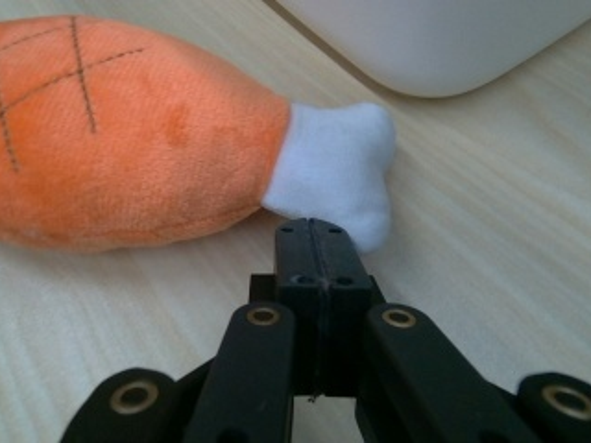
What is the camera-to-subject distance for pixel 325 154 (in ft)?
0.31

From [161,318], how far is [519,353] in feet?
0.34

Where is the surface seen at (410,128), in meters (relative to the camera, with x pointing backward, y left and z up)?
(-0.150, -0.042, 0.034)

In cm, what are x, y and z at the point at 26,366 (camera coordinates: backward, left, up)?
(-11.3, 7.9, -4.3)

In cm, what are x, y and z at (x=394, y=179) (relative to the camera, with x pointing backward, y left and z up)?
(-14.0, -3.4, 1.4)

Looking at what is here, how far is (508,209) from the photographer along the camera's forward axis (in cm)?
13.5

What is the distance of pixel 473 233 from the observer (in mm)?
132

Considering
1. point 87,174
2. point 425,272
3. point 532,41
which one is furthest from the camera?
point 532,41

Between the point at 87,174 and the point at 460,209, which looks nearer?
the point at 87,174

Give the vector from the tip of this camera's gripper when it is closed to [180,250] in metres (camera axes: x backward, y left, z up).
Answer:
(-0.016, 0.038, -0.003)

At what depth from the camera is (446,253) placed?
128 mm

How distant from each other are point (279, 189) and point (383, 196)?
0.03m

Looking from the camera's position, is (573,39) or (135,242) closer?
(135,242)

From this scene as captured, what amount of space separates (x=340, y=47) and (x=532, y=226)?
9.1cm

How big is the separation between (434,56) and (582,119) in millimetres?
61

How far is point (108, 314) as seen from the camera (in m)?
0.12

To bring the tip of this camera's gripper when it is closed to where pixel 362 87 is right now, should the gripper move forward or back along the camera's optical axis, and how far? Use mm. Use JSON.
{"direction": "forward", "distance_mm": 46}

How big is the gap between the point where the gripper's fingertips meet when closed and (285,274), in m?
0.04

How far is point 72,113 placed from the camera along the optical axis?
96 millimetres

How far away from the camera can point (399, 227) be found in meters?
0.13

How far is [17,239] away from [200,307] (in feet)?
0.18

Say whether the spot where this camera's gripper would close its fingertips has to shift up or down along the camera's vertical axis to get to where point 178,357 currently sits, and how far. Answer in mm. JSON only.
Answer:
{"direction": "down", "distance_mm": 33}

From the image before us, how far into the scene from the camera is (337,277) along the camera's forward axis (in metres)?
0.08

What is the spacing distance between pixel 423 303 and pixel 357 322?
0.05m

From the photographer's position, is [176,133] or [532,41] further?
[532,41]

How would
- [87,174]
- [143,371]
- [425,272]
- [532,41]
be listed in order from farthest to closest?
[532,41] > [425,272] > [87,174] > [143,371]

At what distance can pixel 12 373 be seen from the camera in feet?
0.37
